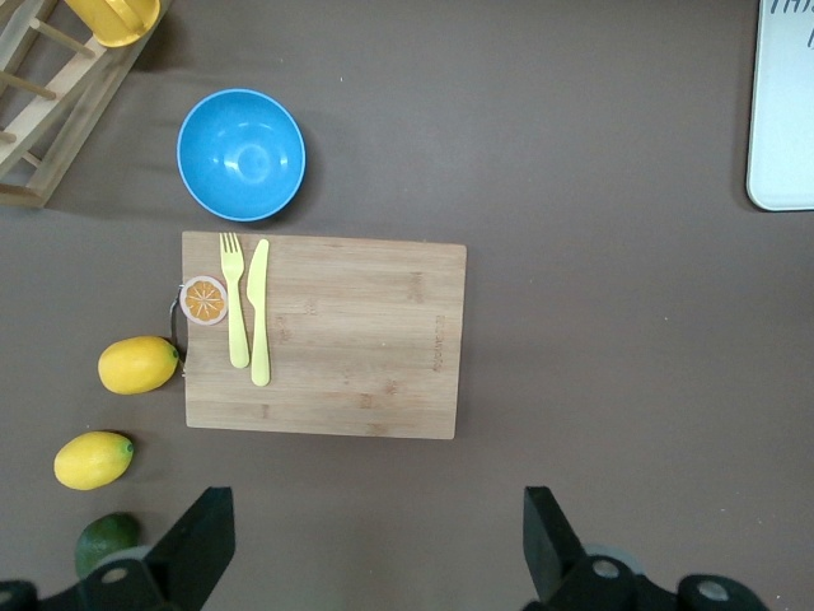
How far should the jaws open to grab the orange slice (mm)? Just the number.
55
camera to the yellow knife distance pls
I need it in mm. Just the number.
572
